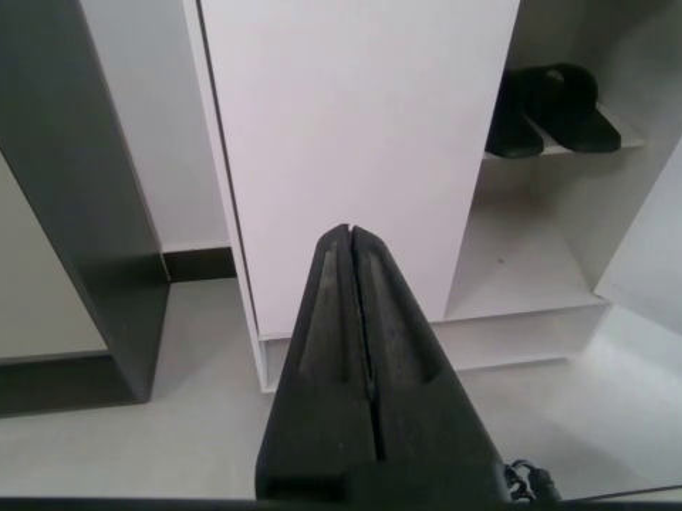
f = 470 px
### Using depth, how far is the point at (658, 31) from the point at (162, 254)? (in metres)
0.785 m

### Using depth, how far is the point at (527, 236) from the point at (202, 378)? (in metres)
0.565 m

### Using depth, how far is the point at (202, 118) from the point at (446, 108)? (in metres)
0.406 m

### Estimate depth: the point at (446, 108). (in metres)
0.429 m

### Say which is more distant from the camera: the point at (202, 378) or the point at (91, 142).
the point at (202, 378)

